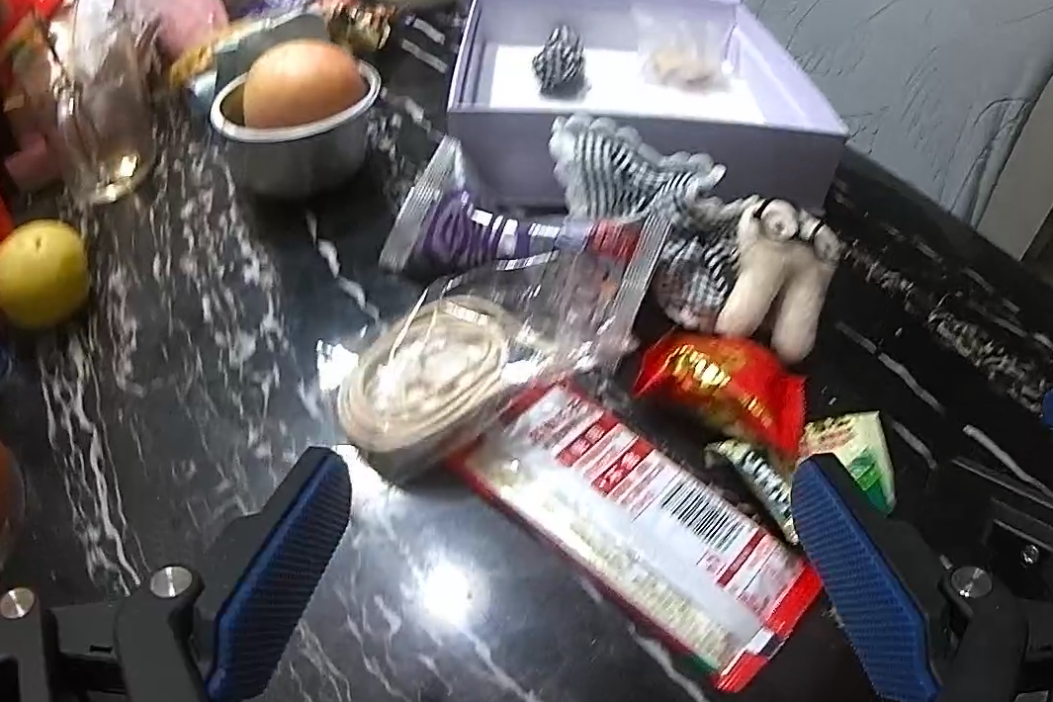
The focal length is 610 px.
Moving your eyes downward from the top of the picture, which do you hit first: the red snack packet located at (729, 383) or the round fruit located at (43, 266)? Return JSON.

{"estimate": "the round fruit"}

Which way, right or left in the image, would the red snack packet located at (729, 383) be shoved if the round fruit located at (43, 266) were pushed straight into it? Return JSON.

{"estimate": "right"}

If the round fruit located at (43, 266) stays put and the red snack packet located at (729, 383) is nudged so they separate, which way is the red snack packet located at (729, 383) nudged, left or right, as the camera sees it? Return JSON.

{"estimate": "right"}

